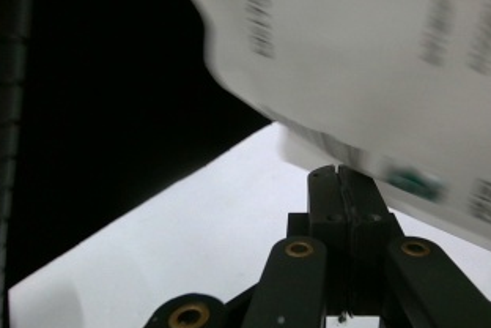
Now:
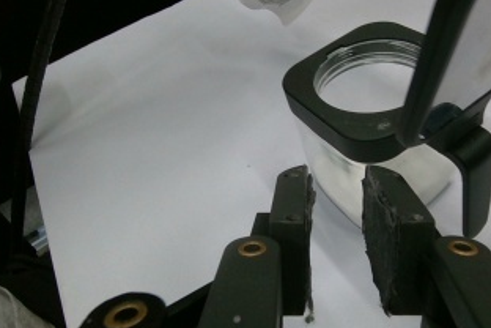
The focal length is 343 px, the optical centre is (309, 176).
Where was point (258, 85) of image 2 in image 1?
hidden
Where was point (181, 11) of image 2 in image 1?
[221, 171]
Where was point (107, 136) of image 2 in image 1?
out of view
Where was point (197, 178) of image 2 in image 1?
out of view
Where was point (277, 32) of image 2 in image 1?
hidden
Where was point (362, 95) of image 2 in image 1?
out of view
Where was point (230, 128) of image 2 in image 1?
out of view
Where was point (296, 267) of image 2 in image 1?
on the gripper
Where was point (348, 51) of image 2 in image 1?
out of view
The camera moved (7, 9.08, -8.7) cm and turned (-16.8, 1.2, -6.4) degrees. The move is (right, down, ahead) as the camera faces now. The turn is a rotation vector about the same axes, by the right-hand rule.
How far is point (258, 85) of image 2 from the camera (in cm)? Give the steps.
Same point in image 1: hidden, so can't triangulate
Estimated depth ≈ 31.2 cm
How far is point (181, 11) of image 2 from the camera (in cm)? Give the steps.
Same point in image 1: (221, 171)
Lens distortion: small
With the camera's turn undone = (221, 171) rotated by (16.8, -1.2, 6.4) degrees = (215, 56)
Shift in y = 56 - 11 = 45 px
Pixels from centre = 56 - 176 = -120 px
Depth = (focal length * move down - pixels from centre * move ahead) / shift = (343 * 9.08 - (-120) * (-8.7)) / 45 = (3114.44 - 1044) / 45 = 2070.44 / 45 = 46.0 cm
